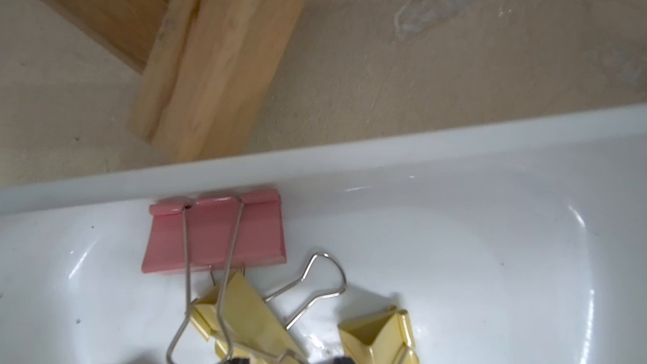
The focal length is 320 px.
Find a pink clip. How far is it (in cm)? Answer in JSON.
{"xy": [210, 214], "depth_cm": 11.9}
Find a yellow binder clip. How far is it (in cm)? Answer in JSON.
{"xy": [376, 338], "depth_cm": 12.0}
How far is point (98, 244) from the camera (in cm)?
12.8
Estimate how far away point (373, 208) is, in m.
0.12
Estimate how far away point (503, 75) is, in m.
0.12
